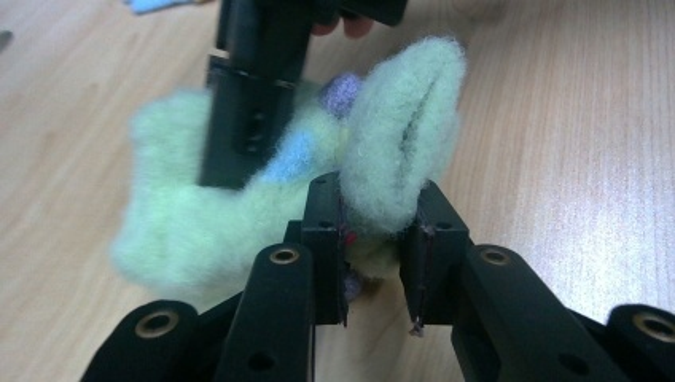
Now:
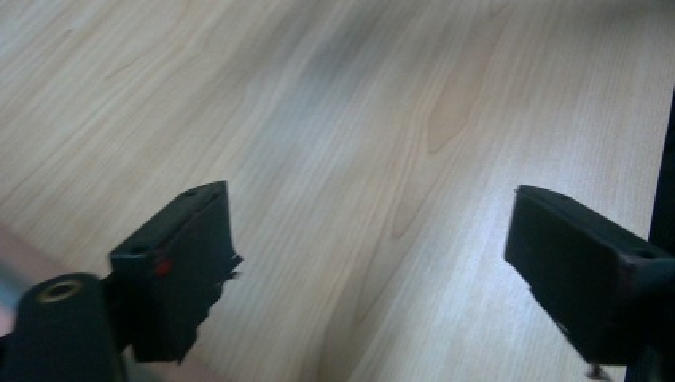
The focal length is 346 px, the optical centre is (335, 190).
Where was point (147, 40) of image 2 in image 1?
out of view
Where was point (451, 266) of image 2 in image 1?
out of view
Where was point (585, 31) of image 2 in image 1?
[605, 65]
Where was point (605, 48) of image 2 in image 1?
[654, 87]
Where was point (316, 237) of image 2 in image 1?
out of view
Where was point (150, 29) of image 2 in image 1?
out of view
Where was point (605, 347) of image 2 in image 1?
on the gripper
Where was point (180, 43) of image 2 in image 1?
[19, 213]
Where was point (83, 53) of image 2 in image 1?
out of view
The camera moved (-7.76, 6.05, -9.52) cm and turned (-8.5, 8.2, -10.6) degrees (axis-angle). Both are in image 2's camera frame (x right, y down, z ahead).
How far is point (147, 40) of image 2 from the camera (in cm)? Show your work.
Match in image 1: out of view, so can't triangulate
Depth by eye ~ 25.2 cm
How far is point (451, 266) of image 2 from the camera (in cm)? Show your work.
Match in image 1: out of view, so can't triangulate
Depth by eye ~ 18.3 cm
